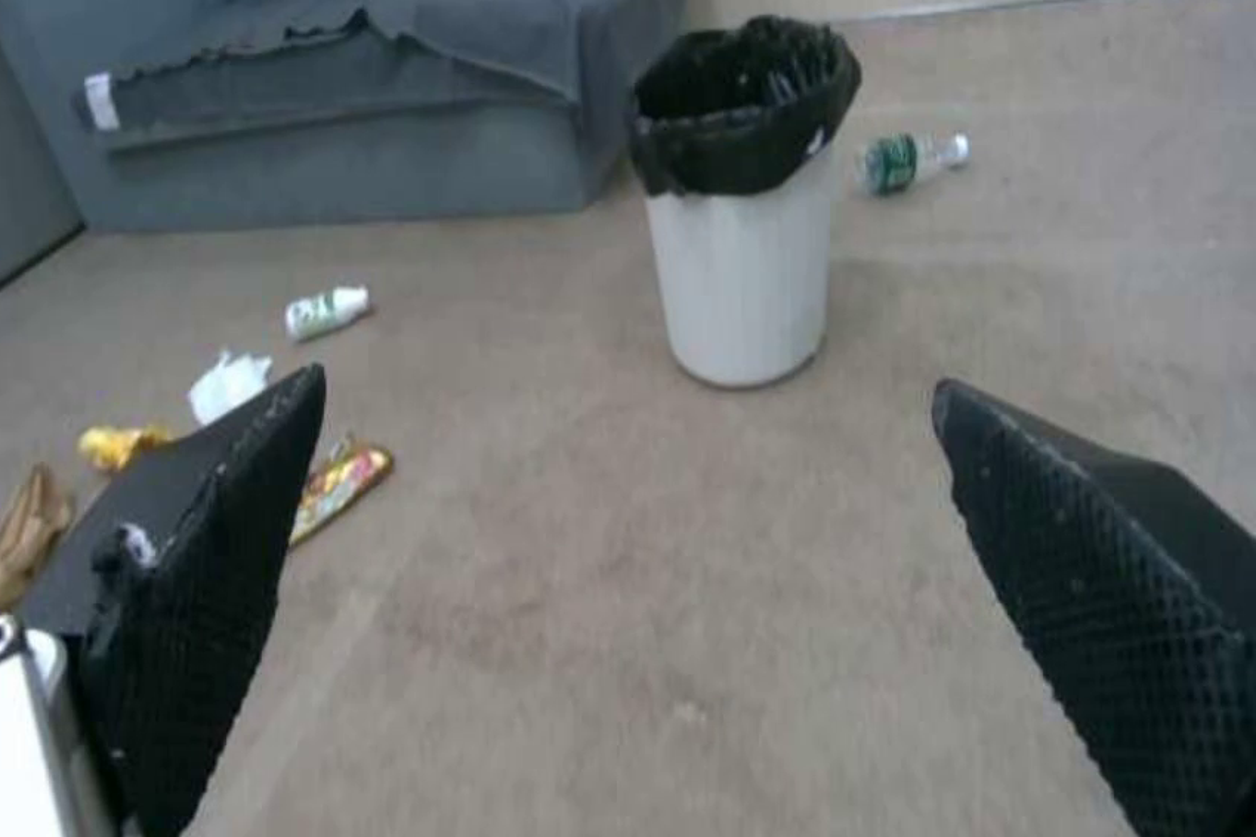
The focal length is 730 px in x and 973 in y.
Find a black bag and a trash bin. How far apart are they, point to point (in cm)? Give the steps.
Black bag: at (746, 79), depth ≈ 90.4 cm
Trash bin: at (721, 266), depth ≈ 80.7 cm
Difference across the image ≈ 19.9 cm
Depth difference = 90.4 - 80.7 = 9.7 cm
Distance = √(difference across the image² + depth difference²) = √(19.9² + 9.7²) = 22.1 cm
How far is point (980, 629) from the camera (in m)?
0.604
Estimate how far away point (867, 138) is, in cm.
124.9
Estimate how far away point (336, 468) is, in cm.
91.3
